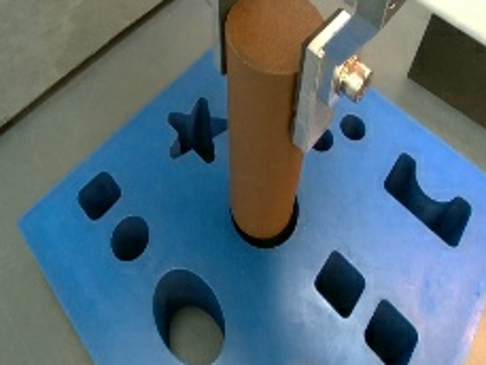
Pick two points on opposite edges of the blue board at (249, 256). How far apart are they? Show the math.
Real size ≈ 27.3 cm
Opposite edges: (31, 211), (482, 304)
Apparent size = √((482 - 31)² + (304 - 211)²) = 460 px
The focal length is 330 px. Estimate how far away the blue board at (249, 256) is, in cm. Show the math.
Depth = focal length · real size / apparent size = 330 · 27.3 / 460 = 19.6 cm
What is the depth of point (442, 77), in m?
0.32
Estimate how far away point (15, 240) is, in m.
0.25
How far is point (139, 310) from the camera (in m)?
0.18
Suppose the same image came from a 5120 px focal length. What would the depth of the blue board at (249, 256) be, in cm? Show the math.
Depth = focal length · real size / apparent size = 5120 · 27.3 / 460 = 303.9 cm
